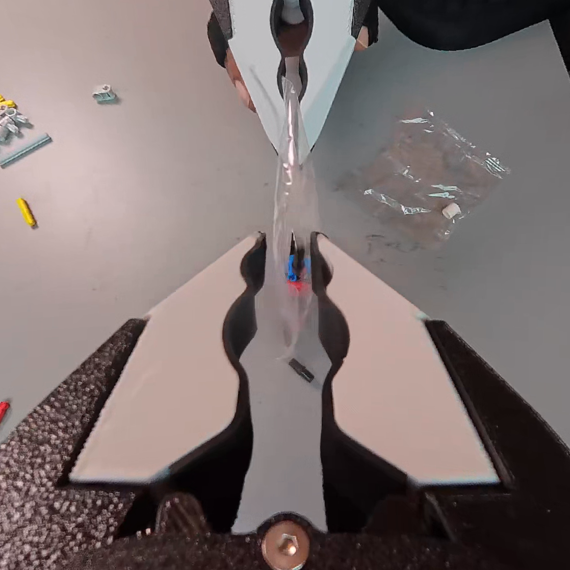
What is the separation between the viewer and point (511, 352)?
231mm

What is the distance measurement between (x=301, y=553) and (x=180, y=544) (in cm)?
1.5

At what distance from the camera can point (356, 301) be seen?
10.2 cm

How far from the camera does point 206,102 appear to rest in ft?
1.015

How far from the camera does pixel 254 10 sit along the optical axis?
19.3 cm

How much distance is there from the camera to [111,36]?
0.339 metres

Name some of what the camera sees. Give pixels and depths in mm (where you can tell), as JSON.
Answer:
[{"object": "grey table", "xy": [122, 16], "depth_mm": 346}, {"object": "clear plastic bag", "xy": [293, 196]}]

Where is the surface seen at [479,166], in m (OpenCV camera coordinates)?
(0.134, -0.081, 0.276)

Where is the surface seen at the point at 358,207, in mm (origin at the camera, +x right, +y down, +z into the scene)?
(49, -51, 271)

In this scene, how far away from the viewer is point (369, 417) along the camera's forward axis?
0.073 meters

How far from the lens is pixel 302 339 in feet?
0.790

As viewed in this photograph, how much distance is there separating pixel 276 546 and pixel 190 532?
0.48 inches

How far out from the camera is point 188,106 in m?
0.309
